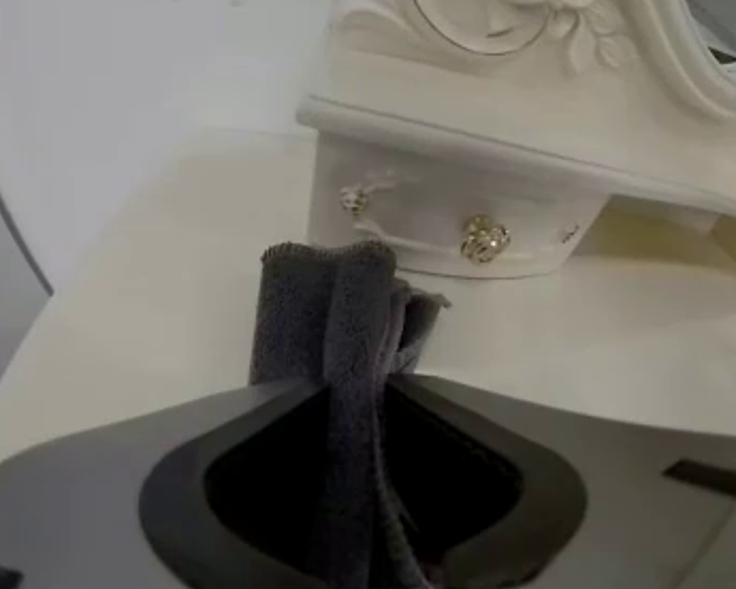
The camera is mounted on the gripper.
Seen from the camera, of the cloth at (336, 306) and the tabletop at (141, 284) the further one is the tabletop.
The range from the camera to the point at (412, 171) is 13 cm.
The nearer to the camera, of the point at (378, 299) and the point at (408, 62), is the point at (378, 299).
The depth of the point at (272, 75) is 22 cm.
